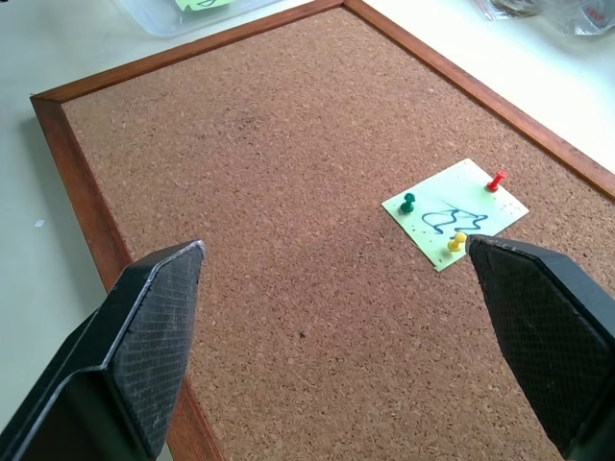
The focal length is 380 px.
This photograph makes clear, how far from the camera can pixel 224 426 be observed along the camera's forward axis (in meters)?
0.160

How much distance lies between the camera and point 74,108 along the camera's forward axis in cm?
28.1

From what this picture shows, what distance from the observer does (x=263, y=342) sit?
0.183 metres

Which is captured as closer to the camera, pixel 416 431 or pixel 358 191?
pixel 416 431

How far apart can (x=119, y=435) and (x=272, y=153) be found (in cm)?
21.1

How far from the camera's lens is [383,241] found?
0.216 m

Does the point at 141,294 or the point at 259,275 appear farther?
the point at 259,275

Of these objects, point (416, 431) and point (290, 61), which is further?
point (290, 61)

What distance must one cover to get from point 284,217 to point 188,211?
2.29 inches

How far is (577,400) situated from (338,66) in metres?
0.293

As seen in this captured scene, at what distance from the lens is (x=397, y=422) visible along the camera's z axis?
165mm

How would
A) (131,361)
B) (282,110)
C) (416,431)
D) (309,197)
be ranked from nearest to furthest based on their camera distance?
(131,361)
(416,431)
(309,197)
(282,110)

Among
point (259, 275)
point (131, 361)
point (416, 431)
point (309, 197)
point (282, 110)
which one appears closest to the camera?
point (131, 361)

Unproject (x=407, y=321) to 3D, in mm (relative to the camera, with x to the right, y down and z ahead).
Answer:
(53, 46, 190)

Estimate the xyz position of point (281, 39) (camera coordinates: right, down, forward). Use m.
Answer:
(-0.018, -0.167, 0.327)

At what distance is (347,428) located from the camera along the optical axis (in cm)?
16.3

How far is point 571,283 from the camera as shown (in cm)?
6.7

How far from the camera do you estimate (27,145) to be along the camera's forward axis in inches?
10.40

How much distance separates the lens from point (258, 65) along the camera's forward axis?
1.008 ft

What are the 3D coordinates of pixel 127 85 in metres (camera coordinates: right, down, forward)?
(-0.138, -0.114, 0.295)

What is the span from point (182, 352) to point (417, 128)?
0.237 meters

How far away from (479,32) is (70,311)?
0.368 metres

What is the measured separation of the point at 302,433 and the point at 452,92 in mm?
260
